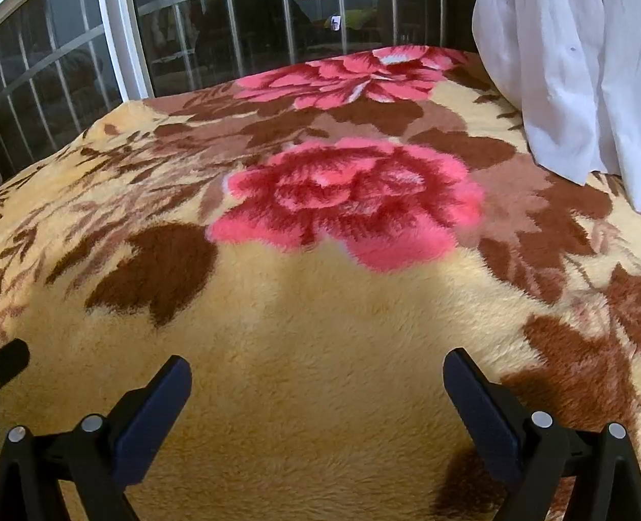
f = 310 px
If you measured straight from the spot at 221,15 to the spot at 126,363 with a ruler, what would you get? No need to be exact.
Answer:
Around 63 cm
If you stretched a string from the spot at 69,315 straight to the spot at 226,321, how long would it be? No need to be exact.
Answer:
Around 13 cm
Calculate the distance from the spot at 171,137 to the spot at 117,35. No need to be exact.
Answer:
Around 26 cm
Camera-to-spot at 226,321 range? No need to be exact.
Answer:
Around 16 cm
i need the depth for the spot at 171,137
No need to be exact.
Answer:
Around 35 cm
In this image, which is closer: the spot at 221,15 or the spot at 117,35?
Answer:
The spot at 117,35
